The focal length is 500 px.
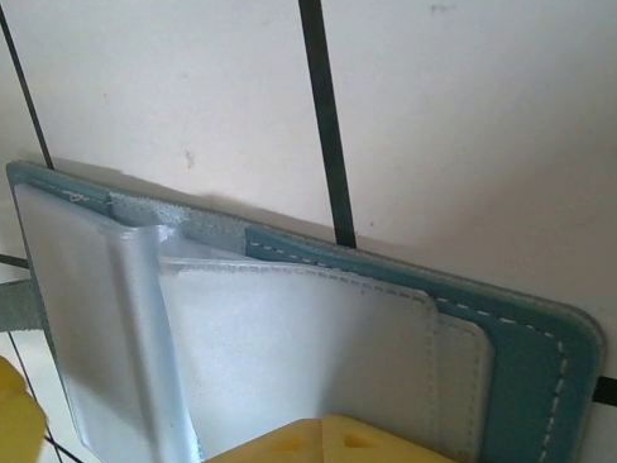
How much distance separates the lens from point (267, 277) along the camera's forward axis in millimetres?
88

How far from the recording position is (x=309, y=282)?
8.3 cm

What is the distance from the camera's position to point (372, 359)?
0.261ft

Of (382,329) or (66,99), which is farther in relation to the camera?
(66,99)

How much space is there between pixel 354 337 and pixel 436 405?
0.054ft

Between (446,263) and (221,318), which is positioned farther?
(221,318)

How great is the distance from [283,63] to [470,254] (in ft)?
0.132

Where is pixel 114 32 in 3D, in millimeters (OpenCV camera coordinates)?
(-39, -40, 103)

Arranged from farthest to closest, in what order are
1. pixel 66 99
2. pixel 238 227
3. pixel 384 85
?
pixel 66 99, pixel 238 227, pixel 384 85

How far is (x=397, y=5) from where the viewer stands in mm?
64

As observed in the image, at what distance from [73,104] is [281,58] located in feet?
0.227

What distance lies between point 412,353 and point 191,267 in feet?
0.154

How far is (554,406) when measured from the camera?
64 millimetres

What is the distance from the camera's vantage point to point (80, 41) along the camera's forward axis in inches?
4.42

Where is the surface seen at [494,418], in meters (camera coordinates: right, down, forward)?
(0.027, 0.027, 0.070)

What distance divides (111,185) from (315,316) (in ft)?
0.223

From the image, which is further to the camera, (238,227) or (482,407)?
(238,227)

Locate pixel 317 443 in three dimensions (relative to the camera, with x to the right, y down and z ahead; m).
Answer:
(0.001, 0.033, 0.076)

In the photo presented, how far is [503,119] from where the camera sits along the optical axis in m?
0.060

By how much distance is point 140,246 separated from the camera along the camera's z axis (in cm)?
10.6

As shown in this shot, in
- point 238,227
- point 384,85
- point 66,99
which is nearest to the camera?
point 384,85

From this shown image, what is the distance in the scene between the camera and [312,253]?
0.271 ft
